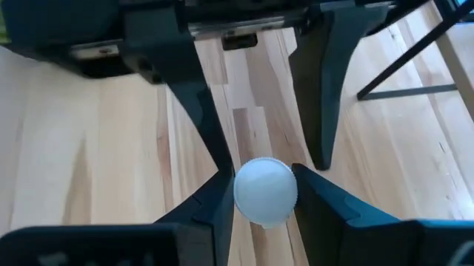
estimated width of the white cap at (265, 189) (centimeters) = 2.5
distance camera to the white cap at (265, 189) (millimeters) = 93
